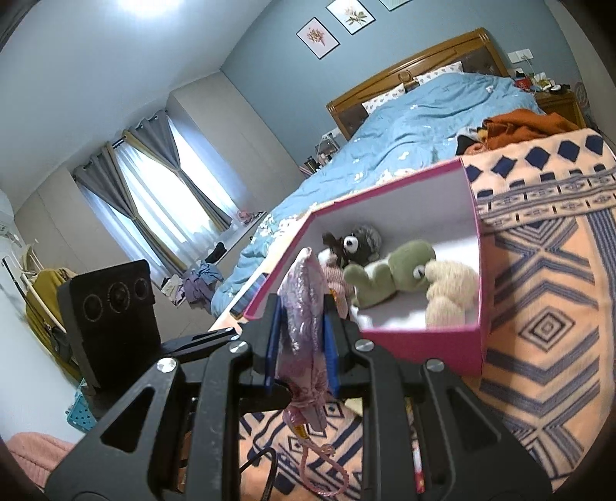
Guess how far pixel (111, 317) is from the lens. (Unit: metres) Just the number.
0.11
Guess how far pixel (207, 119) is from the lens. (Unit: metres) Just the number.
2.45
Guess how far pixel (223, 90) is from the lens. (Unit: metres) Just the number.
2.59
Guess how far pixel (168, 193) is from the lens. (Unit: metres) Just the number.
2.41
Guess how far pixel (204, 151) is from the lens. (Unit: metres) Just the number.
2.62
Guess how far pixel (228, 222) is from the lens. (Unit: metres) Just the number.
2.81
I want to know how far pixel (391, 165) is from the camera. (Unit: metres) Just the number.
0.82
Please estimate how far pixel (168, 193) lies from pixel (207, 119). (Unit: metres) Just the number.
1.02
